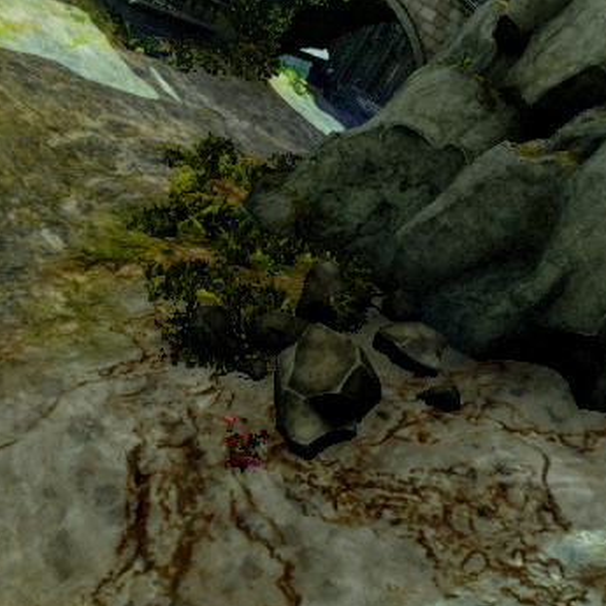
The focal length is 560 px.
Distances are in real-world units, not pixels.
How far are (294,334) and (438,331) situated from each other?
1895 mm

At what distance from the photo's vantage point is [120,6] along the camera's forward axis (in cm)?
1683

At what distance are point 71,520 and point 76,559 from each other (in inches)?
13.3

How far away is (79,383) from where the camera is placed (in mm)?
5975

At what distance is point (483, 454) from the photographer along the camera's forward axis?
5714mm

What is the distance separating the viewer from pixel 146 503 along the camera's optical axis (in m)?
5.03

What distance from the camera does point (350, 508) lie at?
5225 millimetres

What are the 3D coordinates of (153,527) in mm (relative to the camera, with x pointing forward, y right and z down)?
(4865, -1246, 1803)

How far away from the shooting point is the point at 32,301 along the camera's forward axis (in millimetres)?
6949

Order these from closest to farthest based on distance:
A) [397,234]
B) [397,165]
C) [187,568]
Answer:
[187,568] → [397,234] → [397,165]

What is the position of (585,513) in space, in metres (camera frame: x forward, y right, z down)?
(5.25, 2.37, 1.73)

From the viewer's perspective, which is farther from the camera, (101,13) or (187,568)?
(101,13)

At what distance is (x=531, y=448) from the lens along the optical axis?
227 inches

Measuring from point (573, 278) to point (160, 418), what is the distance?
458 centimetres

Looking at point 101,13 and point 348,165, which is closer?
point 348,165

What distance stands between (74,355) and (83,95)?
854 centimetres

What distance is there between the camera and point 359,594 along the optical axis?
15.3 ft

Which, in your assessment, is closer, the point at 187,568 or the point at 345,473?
the point at 187,568

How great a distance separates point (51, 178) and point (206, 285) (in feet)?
13.9

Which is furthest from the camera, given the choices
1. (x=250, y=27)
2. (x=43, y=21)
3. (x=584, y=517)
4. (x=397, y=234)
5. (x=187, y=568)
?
(x=250, y=27)

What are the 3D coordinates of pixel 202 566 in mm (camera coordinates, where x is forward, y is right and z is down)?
(4680, -800, 2004)

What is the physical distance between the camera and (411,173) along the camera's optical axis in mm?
9815

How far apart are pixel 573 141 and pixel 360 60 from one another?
2754 cm
